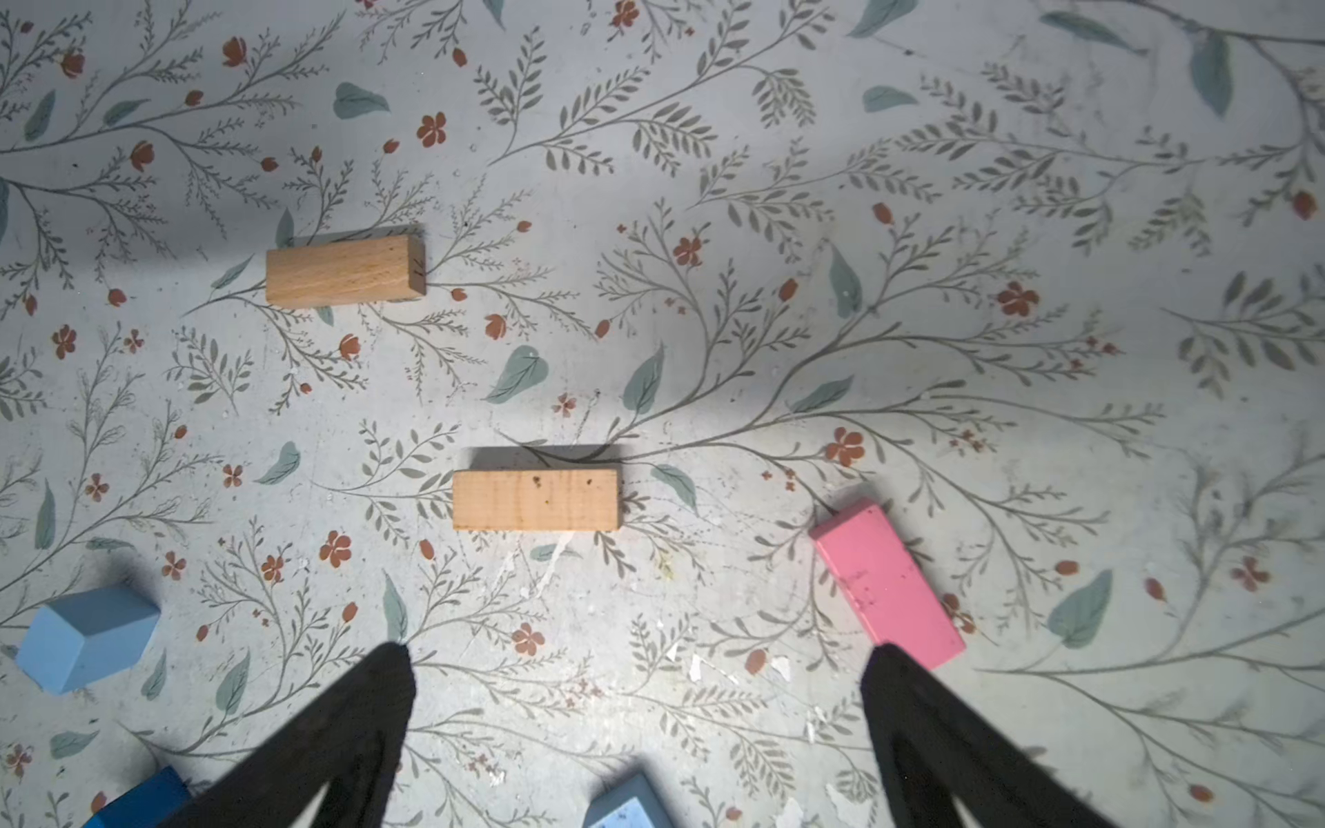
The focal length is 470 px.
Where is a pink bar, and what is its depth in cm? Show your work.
Location: (899, 610)
Opposite edges: (855, 610), (919, 570)
Apparent size = √((919 - 855)² + (610 - 570)²) = 75 px
Real size ≈ 2.9 cm
Distance from the camera = focal length × real size / apparent size = 470 × 2.9 / 75 = 18.2 cm
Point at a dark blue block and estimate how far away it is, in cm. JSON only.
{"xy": [159, 797], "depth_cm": 22.3}
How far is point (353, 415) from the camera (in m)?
0.232
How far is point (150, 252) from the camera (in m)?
0.254
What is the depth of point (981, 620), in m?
0.189
